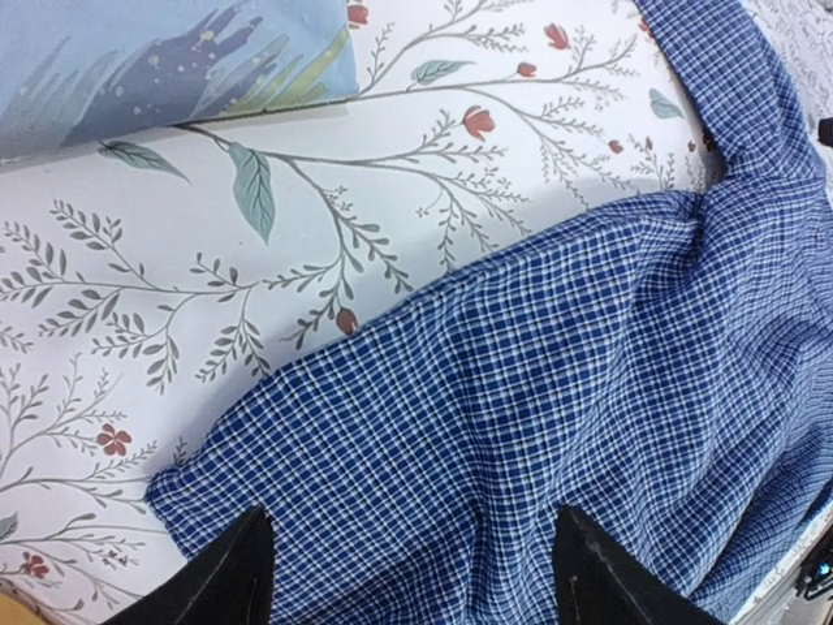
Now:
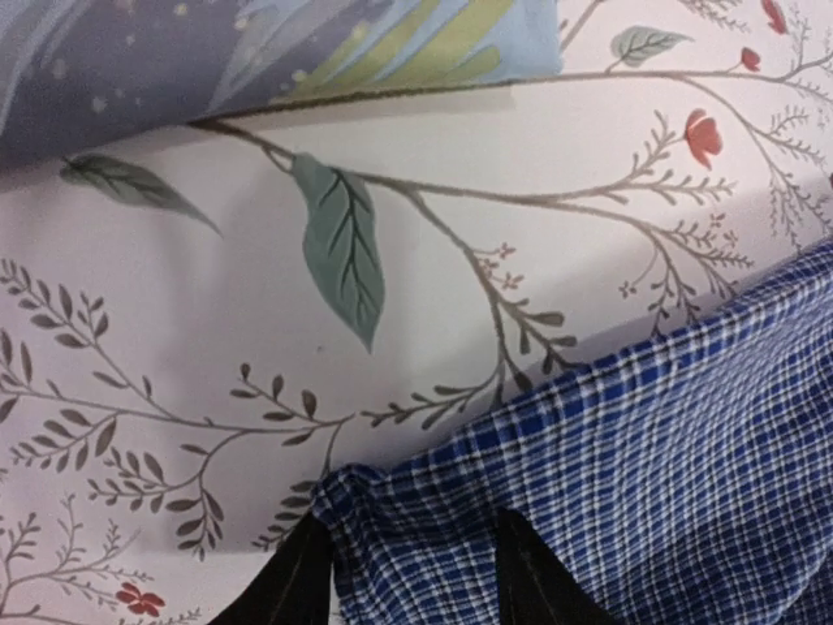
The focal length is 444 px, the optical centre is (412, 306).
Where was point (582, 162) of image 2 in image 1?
[388, 141]
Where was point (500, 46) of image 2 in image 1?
[325, 82]
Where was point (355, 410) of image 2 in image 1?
[259, 279]
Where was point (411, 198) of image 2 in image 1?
[290, 164]
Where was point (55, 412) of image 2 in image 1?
[78, 292]
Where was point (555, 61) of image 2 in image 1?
[353, 88]
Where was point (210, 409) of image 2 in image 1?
[177, 281]
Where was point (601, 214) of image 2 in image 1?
[401, 169]
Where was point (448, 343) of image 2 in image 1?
[310, 240]
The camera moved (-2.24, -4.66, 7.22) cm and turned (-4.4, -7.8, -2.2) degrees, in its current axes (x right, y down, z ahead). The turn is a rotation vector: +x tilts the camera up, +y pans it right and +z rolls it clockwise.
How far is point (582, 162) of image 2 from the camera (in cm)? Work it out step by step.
In image 1: (388, 141)
Lens distortion: too large to triangulate
Depth ≈ 9.2 cm
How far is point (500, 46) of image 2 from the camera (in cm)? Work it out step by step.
In image 1: (325, 82)
Lens distortion: too large to triangulate
Depth ≈ 6.3 cm
